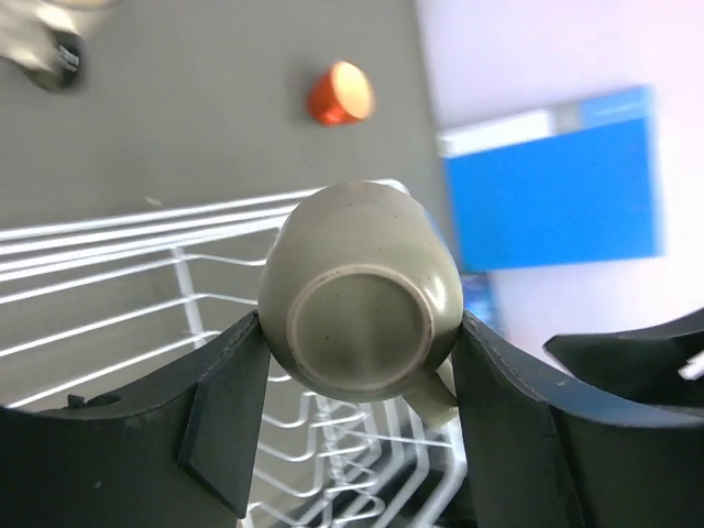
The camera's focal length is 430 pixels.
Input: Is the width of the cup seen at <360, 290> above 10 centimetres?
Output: no
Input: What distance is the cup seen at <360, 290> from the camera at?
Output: Around 11.2 centimetres.
